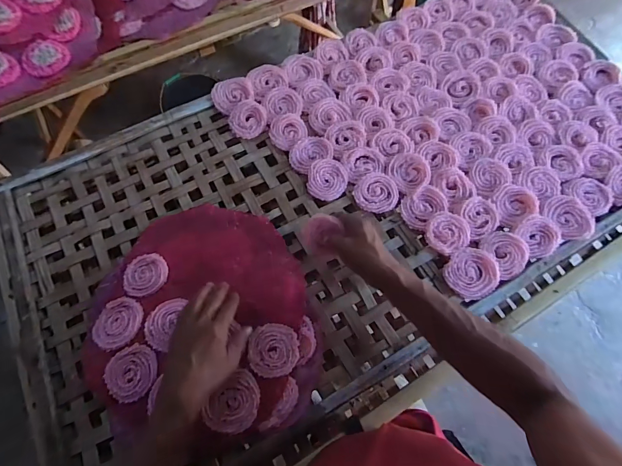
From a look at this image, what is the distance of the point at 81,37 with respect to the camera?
66.5 cm

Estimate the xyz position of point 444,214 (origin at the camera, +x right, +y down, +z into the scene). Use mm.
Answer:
(226, -32, 582)

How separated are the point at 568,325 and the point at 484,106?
3.815ft

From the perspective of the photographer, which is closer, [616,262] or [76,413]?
[76,413]

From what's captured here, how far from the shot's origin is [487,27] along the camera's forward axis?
73.7cm

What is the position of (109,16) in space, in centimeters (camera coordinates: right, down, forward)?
(-40.3, -43.4, 68.6)

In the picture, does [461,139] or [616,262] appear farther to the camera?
[616,262]

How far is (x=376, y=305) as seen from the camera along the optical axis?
0.543 metres

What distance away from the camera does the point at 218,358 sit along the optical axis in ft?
1.398

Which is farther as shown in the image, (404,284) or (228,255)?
(228,255)

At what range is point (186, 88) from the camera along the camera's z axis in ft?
4.879

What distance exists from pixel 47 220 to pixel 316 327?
1.687ft

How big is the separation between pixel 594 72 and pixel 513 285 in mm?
501

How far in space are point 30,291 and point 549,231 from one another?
84.4 cm

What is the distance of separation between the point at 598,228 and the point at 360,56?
538mm

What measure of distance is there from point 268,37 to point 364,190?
1866 millimetres

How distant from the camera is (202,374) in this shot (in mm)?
411

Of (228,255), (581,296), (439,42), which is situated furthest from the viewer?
(581,296)

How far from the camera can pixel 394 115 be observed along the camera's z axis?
661mm

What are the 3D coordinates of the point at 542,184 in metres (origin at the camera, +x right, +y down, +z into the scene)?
(0.408, -0.085, 0.606)

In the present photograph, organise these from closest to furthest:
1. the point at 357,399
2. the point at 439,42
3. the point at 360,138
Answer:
1. the point at 357,399
2. the point at 360,138
3. the point at 439,42

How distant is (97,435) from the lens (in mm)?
476

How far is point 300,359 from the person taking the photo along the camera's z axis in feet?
1.661
